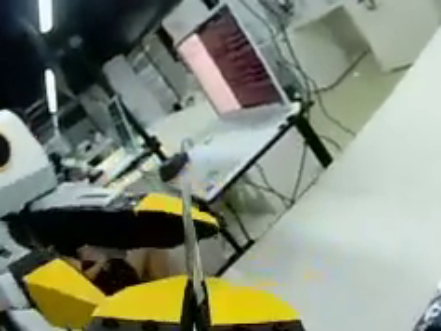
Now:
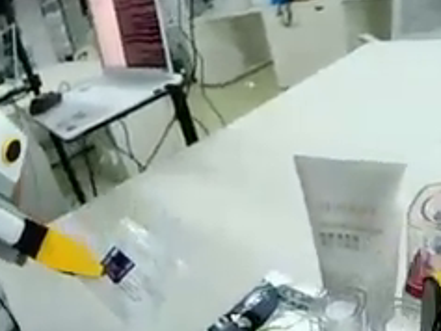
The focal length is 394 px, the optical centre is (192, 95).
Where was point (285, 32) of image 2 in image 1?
[372, 15]
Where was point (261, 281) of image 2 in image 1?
[436, 292]
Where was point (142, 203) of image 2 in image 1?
[303, 241]
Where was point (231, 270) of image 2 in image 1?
[405, 287]
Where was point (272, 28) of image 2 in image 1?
[359, 16]
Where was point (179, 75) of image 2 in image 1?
[296, 102]
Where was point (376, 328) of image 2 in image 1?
out of view
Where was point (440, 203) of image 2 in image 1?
out of view
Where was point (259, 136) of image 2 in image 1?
[391, 140]
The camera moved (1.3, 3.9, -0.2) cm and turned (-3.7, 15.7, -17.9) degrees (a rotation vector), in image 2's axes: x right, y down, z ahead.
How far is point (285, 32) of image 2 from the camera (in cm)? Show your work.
Match in image 1: (372, 15)
Lens distortion: too large to triangulate
Estimated depth ≈ 299.3 cm
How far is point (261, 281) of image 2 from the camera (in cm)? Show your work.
Match in image 1: (436, 292)
Lens distortion: too large to triangulate
Estimated depth ≈ 35.8 cm
